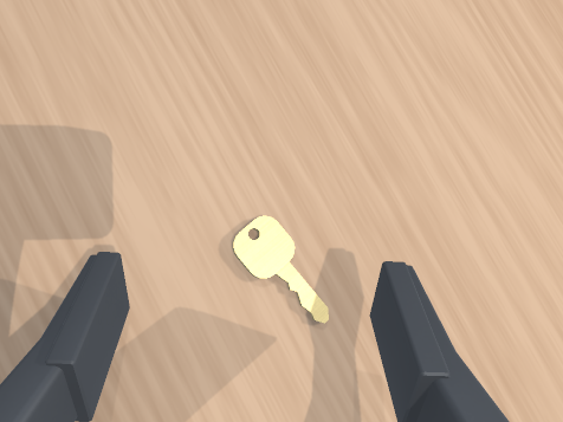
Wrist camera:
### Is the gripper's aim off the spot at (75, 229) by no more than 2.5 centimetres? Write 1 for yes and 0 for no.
0

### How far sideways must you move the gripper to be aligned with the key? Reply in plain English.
Taken left-right from the claw, the key is located 0.8 centimetres right.

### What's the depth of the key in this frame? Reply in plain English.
The distance from the camera to the key comes out to 15.1 centimetres.

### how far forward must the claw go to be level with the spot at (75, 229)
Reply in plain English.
The forward distance from the fingertips along the gripper's axis to the spot at (75, 229) is 1.7 centimetres.

